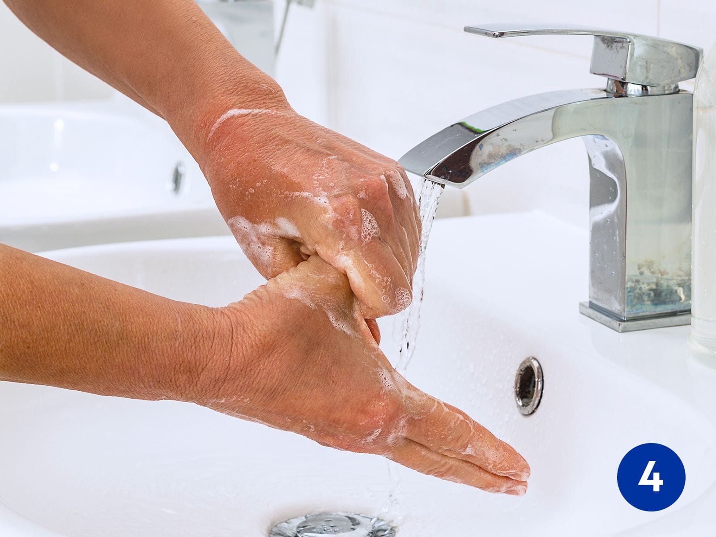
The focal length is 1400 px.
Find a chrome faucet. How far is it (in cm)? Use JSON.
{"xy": [619, 166], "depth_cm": 76.6}
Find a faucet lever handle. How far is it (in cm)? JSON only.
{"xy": [617, 53], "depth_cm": 73.8}
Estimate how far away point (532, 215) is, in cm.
103.6
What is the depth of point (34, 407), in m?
0.87
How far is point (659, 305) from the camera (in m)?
0.78
